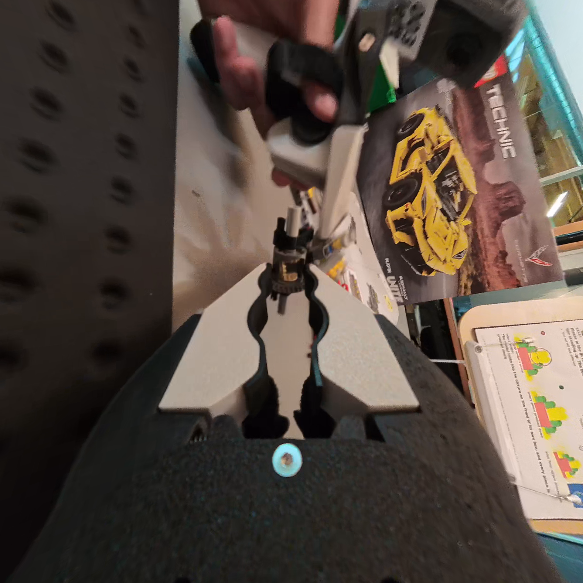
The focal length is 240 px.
<question>Depth to the surface at (x=531, y=477), please. A rough figure will do.</question>
<answer>I'd say 37 centimeters.</answer>
<question>Depth to the surface at (x=58, y=347), please. A rough figure will do.</question>
<answer>I'd say 8 centimeters.</answer>
<question>Depth to the surface at (x=531, y=108), please. A rough figure will do.</question>
<answer>I'd say 350 centimeters.</answer>
<question>Depth to the surface at (x=301, y=264), please. A rough figure will do.</question>
<answer>I'd say 14 centimeters.</answer>
<question>Depth to the surface at (x=74, y=299), please. A rough figure will do.</question>
<answer>I'd say 8 centimeters.</answer>
<question>Depth to the surface at (x=462, y=66), please. A rough figure will do.</question>
<answer>I'd say 17 centimeters.</answer>
